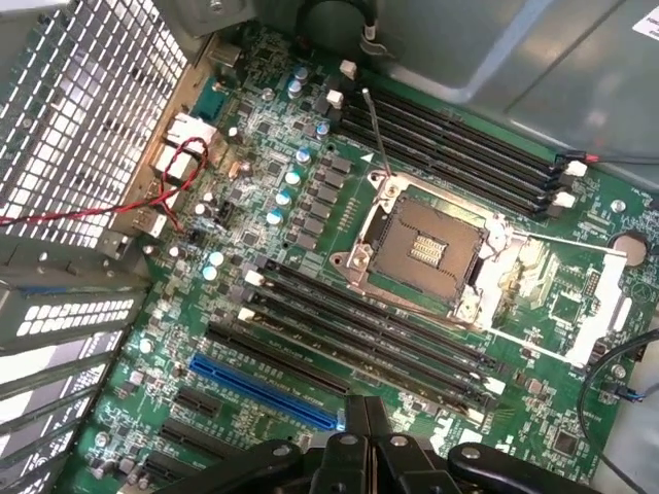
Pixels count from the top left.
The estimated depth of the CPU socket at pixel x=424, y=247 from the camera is 24.7 cm.
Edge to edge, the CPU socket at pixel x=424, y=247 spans 6.6 cm.
